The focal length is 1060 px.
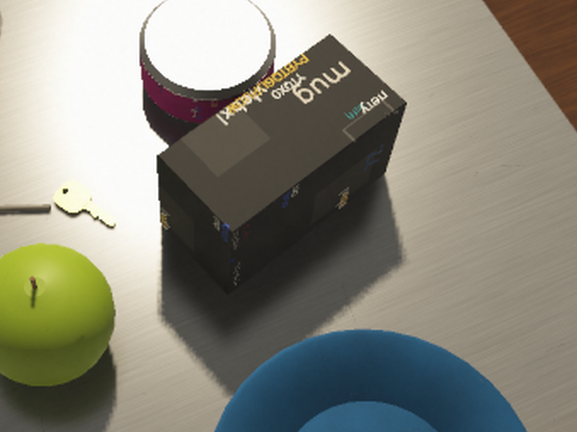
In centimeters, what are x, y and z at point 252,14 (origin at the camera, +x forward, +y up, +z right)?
(66.4, 12.5, -2.2)

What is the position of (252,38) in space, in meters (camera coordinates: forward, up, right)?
(0.655, 0.109, -0.022)

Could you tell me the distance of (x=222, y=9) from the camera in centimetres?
66.4

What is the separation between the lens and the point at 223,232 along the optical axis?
0.550m

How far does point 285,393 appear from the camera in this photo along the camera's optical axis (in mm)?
573

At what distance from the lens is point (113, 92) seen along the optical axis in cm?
67.1

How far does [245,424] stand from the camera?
56.2 centimetres

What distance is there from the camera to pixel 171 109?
655 millimetres

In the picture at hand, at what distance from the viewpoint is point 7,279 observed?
530mm

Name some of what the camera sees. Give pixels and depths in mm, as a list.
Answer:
- can (205, 51): 648 mm
- key (80, 201): 628 mm

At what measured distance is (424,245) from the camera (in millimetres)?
635
